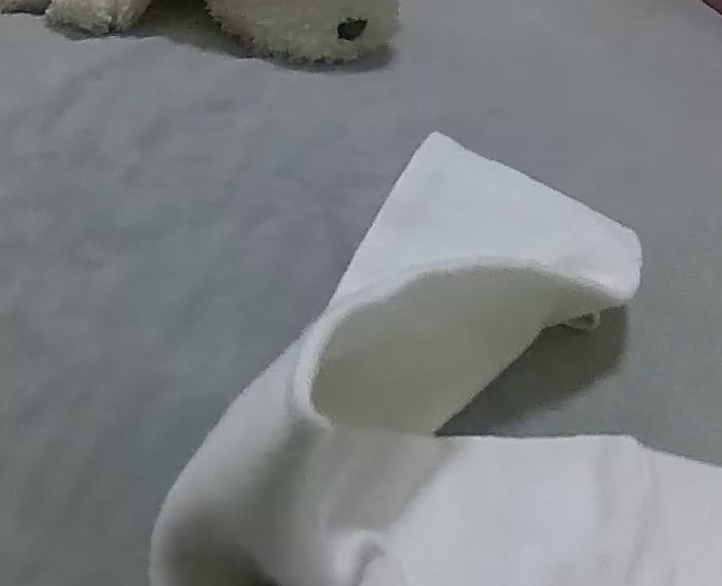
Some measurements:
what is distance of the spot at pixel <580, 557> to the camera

The estimated depth of the spot at pixel <580, 557> from the camera is 18.0 centimeters.

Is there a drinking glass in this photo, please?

No, there is no drinking glass in view.

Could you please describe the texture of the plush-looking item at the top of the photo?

It has a fluffy, fuzzy texture.

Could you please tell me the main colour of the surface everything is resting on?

Grey

